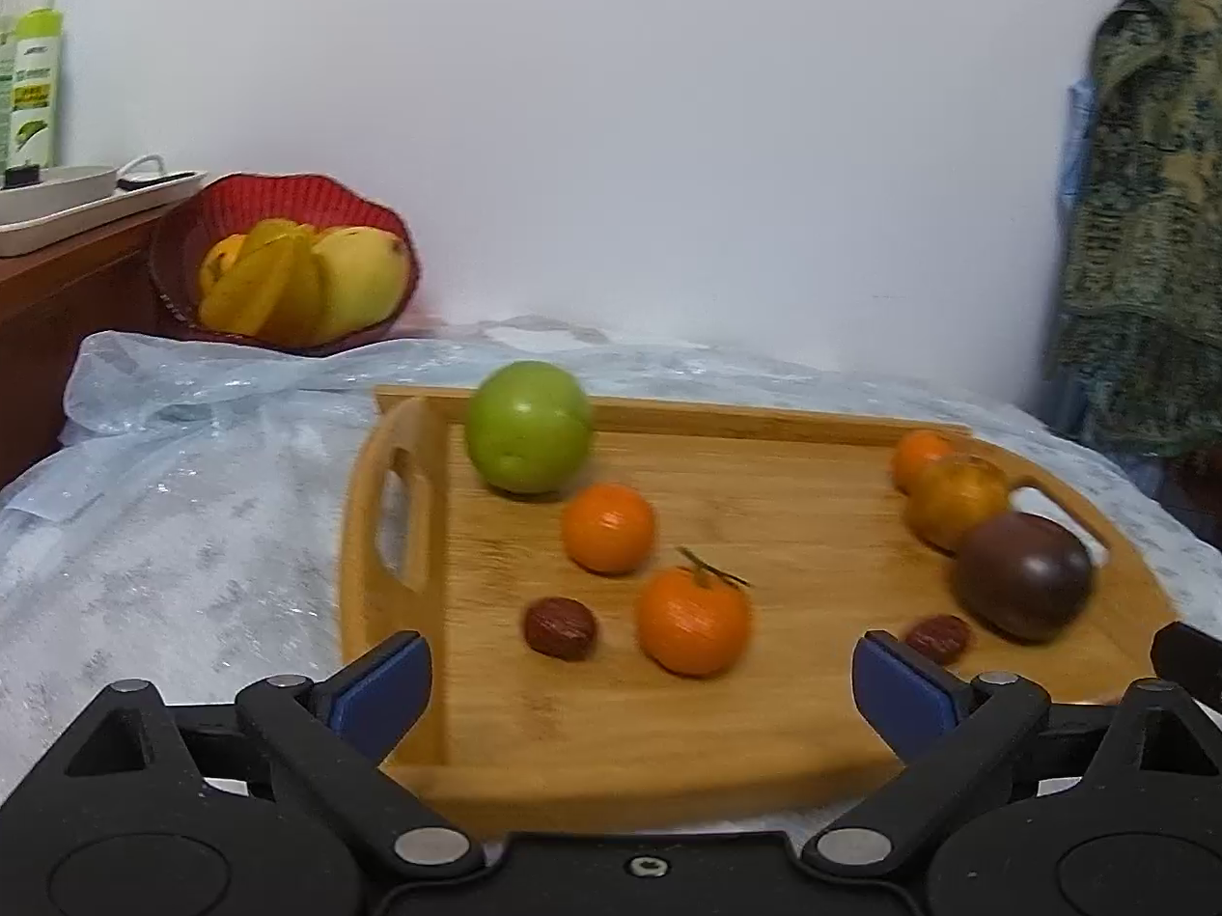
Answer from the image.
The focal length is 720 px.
If each had a box made to fit it snugly and you swapped their boxes, which would rattle around loosely, the green apple or the dried red date?
(A) the green apple
(B) the dried red date
=> (B)
Which direction, left or right, should a viewer glance to move from the dark purple round fruit at (1024, 575) over to the green apple in this picture?
(A) left
(B) right
=> (A)
If someone said the dark purple round fruit at (1024, 575) is to the right of the green apple in this photo, would they be right?
(A) no
(B) yes
=> (B)
If the green apple were used as a stand-in for the size of the dried red date, would that underestimate or overestimate the size of the dried red date?
(A) overestimate
(B) underestimate
=> (A)
